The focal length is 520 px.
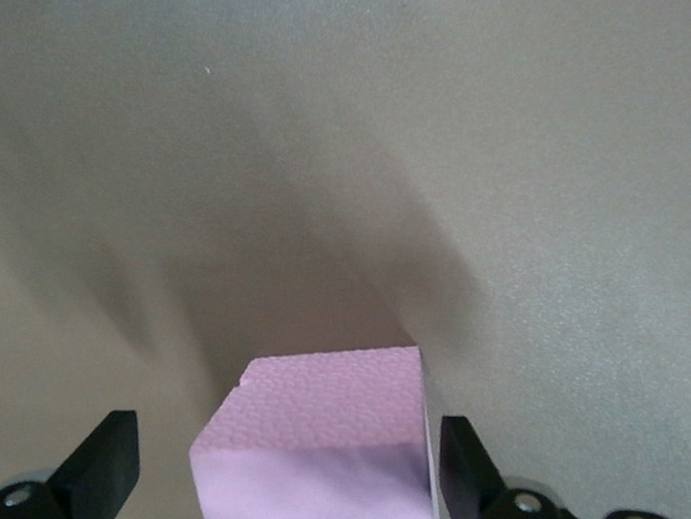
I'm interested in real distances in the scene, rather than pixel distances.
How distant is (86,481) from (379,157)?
0.12 meters

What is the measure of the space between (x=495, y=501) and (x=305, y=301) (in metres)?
0.09

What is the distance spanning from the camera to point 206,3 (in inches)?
6.29

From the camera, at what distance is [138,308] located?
7.35 inches

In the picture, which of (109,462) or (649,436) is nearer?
(109,462)

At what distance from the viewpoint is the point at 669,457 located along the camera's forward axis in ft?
0.58

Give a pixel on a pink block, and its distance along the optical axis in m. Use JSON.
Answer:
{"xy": [318, 454], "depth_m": 0.126}

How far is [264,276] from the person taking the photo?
179 mm

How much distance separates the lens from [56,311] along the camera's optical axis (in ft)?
0.63

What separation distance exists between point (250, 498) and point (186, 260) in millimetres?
85

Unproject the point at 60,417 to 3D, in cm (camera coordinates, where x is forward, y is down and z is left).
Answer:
(20.2, 6.3, 11.5)

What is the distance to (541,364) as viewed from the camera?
0.574 feet

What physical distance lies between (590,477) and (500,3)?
159 mm

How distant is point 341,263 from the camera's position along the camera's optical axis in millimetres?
175

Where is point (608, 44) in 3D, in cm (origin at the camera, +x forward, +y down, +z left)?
(15.1, -6.3, -7.6)

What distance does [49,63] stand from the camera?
170mm

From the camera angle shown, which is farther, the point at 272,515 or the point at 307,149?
the point at 307,149

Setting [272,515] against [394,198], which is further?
[394,198]
